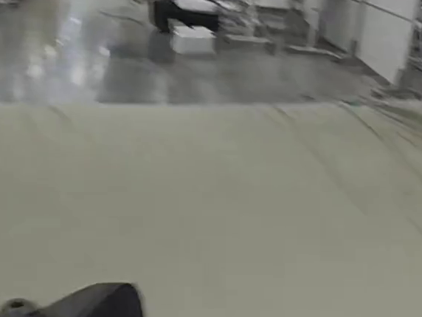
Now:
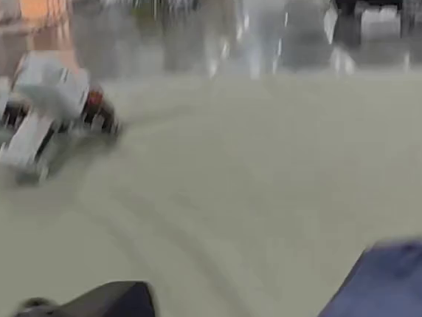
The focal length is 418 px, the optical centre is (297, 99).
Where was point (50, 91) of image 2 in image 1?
out of view
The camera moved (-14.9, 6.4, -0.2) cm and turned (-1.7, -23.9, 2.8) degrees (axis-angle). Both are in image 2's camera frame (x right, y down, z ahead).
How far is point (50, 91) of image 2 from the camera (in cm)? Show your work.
Match in image 1: out of view, so can't triangulate
Depth ≈ 59.0 cm
